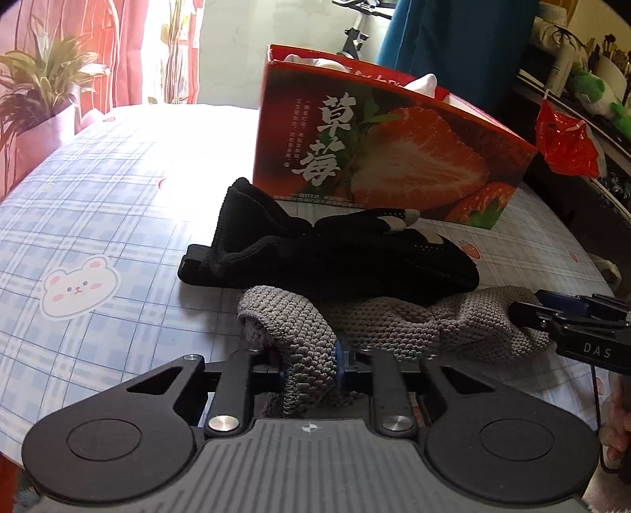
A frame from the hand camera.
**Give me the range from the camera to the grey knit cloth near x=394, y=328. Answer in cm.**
Around 15.7 cm.

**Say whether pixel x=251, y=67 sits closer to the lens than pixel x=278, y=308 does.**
No.

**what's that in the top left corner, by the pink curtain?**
a potted plant

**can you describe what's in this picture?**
a gripper reaches toward a grey knit cloth on a table with a blue plaid tablecloth, with a black piece of fabric and a red strawberry box behind it and another gripper coming in from the right.

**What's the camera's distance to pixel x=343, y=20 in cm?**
Looks like 151.2 cm.

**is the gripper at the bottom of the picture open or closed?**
it's open

